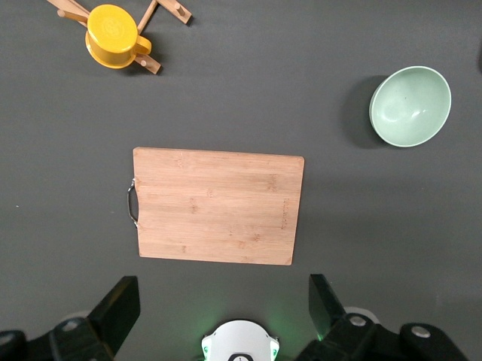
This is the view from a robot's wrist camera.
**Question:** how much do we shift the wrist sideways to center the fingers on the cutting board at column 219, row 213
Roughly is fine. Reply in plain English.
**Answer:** The horizontal offset in the image from the tool tip to the cutting board at column 219, row 213 is 4 centimetres to the left.

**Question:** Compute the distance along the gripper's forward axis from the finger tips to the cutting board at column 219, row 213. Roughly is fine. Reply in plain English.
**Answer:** The fingertips would draw level with the cutting board at column 219, row 213 after a forward move of 43 centimetres.

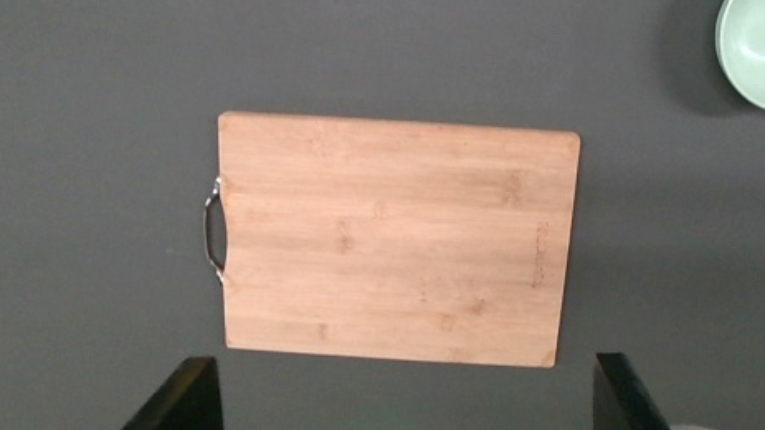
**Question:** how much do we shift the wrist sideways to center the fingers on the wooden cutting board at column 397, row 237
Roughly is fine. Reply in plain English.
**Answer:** The horizontal offset in the image from the tool tip to the wooden cutting board at column 397, row 237 is 4 centimetres to the left.

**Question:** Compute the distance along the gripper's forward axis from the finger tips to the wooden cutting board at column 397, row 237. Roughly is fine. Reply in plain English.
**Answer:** The fingertips would draw level with the wooden cutting board at column 397, row 237 after a forward move of 44 centimetres.

